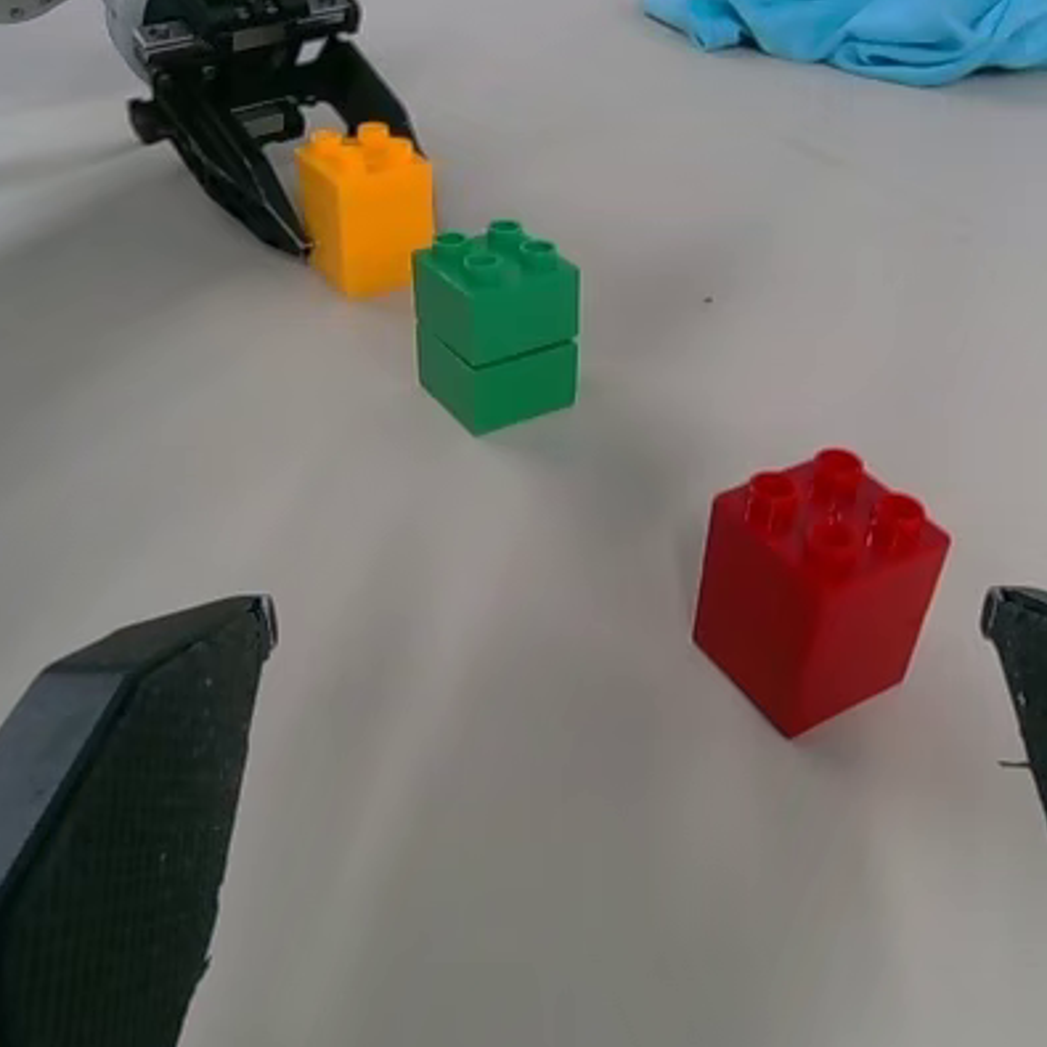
In the wrist camera image, does the green block seen at <499, 292> need to be moved right or left to be at the red block seen at <823, 560>?
1: left 2: right
=> 2
Does the width of the red block seen at <823, 560> exceed 8 centimetres?
1: Yes 2: No
=> 2
Compared to the red block seen at <823, 560>, is the green block seen at <499, 292> down or up on screen?
1: down 2: up
=> 2
